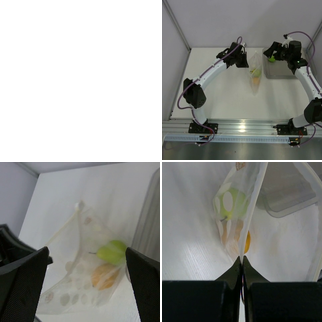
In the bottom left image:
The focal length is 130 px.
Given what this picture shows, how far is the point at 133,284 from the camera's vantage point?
11.5 cm

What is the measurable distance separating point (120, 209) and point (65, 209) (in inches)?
10.65

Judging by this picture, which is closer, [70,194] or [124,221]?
[124,221]

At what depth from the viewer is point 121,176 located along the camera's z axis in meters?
0.488

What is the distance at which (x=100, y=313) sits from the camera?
42.4 centimetres

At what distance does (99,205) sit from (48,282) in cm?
39.2

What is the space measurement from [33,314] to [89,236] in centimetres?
42.4

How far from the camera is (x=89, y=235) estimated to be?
0.512m

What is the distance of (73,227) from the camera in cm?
56.6

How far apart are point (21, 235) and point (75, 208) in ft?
1.317

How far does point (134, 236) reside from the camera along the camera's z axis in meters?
0.397

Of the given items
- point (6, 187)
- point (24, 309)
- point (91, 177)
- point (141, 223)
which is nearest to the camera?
point (24, 309)

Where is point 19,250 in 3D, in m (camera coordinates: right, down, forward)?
(-0.110, 0.014, 0.238)

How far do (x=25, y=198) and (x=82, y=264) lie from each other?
1.913 feet

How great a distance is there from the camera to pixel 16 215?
31.23 inches

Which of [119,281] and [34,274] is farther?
[119,281]

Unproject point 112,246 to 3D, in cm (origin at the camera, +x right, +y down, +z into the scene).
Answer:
(11.0, 1.1, 44.2)

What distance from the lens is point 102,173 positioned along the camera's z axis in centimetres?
54.1

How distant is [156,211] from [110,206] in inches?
6.28

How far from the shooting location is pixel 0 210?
2.372ft

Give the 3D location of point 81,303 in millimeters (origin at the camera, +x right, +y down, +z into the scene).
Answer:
(4, 219, 472)

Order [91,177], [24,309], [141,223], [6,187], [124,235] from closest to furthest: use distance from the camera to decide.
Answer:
1. [24,309]
2. [141,223]
3. [124,235]
4. [91,177]
5. [6,187]

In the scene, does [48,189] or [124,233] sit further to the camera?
[48,189]
